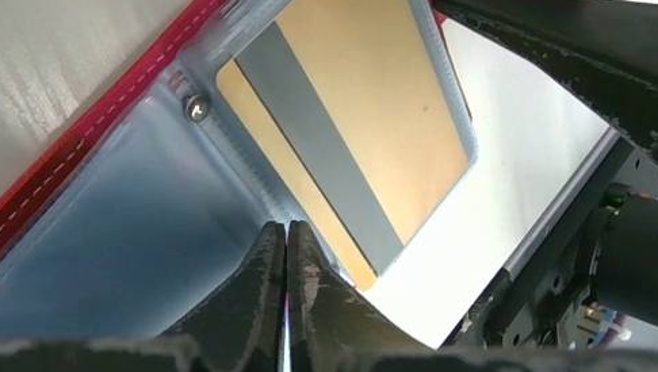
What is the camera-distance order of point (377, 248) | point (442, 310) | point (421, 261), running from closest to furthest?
point (377, 248) → point (421, 261) → point (442, 310)

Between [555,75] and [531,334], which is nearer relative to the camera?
[555,75]

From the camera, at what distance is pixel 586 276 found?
0.30 meters

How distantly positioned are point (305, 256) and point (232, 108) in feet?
0.11

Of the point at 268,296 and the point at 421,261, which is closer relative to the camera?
the point at 268,296

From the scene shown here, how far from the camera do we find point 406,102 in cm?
15.8

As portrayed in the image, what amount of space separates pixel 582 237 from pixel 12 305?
0.884 feet

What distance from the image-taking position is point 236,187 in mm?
137

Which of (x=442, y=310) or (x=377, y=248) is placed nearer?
(x=377, y=248)

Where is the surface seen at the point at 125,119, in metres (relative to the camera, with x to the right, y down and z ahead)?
(-0.042, -0.014, 0.116)

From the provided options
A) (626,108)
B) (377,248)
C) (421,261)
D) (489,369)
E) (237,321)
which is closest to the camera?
(489,369)

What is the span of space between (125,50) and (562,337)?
0.877ft

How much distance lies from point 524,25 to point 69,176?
0.11 metres

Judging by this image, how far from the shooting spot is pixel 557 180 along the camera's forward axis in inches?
11.30

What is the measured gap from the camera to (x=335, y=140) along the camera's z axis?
0.471ft

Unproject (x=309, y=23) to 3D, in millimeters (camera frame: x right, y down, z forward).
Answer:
(-5, -36, 127)

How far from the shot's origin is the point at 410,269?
0.21 metres

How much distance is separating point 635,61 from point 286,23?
0.239 ft

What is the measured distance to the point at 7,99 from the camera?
0.10m

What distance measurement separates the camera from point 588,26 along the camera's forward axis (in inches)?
5.42

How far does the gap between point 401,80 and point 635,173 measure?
24.1cm

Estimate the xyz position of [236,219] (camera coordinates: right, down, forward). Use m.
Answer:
(-0.022, 0.008, 0.140)

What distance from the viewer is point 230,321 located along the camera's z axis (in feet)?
0.27
